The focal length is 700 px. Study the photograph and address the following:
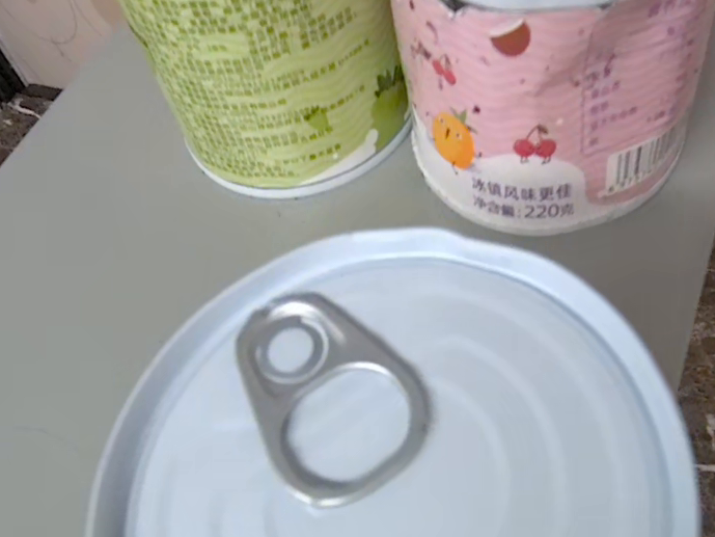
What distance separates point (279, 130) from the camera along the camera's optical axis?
189 millimetres

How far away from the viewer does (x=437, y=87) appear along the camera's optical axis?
0.16m

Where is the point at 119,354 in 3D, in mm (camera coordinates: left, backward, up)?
(60, -183, -22)

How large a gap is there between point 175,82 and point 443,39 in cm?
7.4

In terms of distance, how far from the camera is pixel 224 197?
0.21 m

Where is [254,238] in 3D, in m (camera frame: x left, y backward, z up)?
(0.027, -0.198, 0.006)

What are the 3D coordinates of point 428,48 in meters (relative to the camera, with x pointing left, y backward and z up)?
(-0.016, -0.158, 0.043)

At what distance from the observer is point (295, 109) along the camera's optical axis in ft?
0.61

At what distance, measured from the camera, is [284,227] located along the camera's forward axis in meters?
0.20

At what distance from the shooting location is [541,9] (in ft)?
0.45

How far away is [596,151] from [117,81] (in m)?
0.16

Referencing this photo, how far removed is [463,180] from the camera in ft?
0.59

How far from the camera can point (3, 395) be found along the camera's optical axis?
18.2 cm

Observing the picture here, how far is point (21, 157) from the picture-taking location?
0.775ft

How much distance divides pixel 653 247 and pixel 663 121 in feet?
0.09
